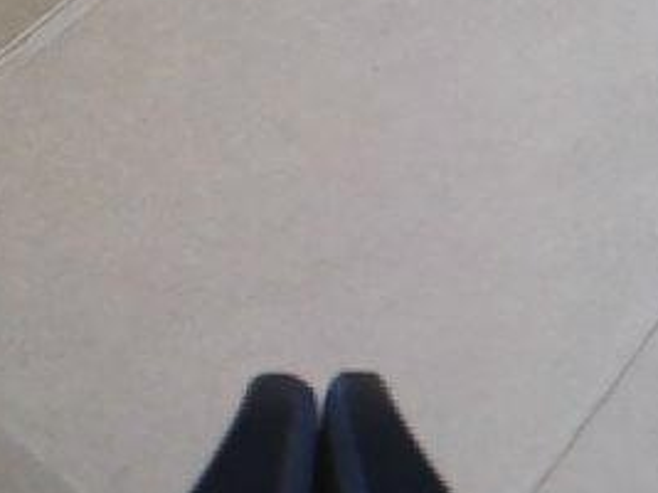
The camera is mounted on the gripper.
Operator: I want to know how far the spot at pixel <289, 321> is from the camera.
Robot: 29.0 centimeters.
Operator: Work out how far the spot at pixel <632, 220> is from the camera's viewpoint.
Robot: 30.3 centimeters.
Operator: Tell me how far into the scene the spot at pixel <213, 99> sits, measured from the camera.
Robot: 33.0 centimeters.
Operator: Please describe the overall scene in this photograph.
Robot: The photograph shows a plain, pale greyish-beige surface with a faintly mottled texture. A thin dark line crosses the lower right corner, and a light-coloured edge is visible in the upper left corner. Two dark gripper fingers extend into view from the bottom.
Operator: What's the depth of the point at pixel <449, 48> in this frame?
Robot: 33.7 centimeters.
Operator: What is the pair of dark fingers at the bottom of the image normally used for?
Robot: They are normally used for grasping and holding objects.
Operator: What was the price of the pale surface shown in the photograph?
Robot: The photograph does not show its price.
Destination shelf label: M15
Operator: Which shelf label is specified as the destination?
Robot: M15
